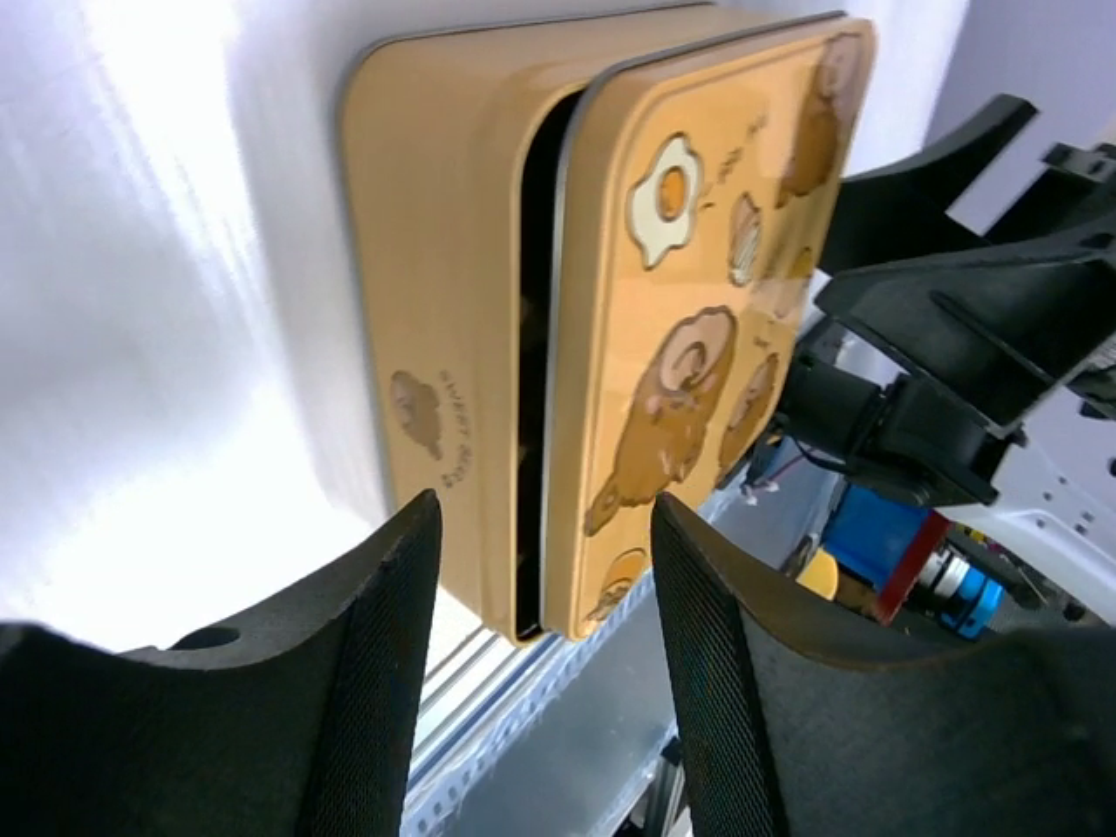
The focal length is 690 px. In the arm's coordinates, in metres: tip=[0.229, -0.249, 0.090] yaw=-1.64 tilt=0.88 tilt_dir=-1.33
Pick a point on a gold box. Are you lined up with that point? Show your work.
Gold box: pixel (590, 201)
Spot straight below the gripper: (330, 377)
Offset right in the image ≈ 0.026 m
Offset up in the image ≈ 0.058 m
Image right, in the arm's axes = (cos(yaw), sin(yaw)) = (cos(-1.64), sin(-1.64)) = (-0.069, -0.998)
Image up, in the arm's axes = (-sin(yaw), cos(yaw)) = (0.998, -0.069)
Move = offset right * image right + offset up * image up = 0.026 * (-0.069, -0.998) + 0.058 * (0.998, -0.069) = (0.056, -0.030) m
Target = tip + move = (0.229, -0.249) + (0.056, -0.030) = (0.285, -0.279) m
Length of the move = sqrt(0.056^2 + (-0.030)^2) = 0.064 m
Lined up (within 0.02 m)? 0.064 >= 0.02, so no
